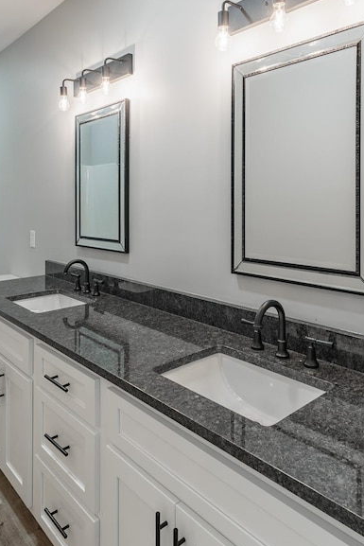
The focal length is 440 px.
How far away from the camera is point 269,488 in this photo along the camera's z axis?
84 cm

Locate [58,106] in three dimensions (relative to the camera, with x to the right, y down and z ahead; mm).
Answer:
(-781, -1053, 2699)

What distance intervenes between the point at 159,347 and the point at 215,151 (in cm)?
78

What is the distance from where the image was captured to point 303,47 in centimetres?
133

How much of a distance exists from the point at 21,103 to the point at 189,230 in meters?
2.09

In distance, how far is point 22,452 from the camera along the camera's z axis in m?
1.88

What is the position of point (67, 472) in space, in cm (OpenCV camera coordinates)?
(-39, 68, 154)

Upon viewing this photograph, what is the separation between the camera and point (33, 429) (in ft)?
5.83

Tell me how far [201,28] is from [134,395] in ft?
4.59

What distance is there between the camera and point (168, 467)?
42.7 inches

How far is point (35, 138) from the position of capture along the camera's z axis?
298cm

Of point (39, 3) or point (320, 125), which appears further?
point (39, 3)

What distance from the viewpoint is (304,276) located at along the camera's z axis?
140 cm

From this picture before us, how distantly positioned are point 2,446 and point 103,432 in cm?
101

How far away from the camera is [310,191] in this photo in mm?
1356

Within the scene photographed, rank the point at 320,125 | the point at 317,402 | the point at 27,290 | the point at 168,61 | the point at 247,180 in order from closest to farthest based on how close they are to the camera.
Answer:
the point at 317,402
the point at 320,125
the point at 247,180
the point at 168,61
the point at 27,290

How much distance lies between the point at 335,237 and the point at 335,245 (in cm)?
2

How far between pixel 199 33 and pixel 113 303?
4.04 feet

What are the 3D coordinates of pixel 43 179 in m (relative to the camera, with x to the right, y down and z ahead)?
(-0.94, -0.64, 2.93)

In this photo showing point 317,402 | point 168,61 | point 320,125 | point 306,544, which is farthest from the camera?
point 168,61

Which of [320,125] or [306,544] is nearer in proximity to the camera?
[306,544]

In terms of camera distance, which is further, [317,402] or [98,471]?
[98,471]

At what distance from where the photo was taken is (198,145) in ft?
5.70
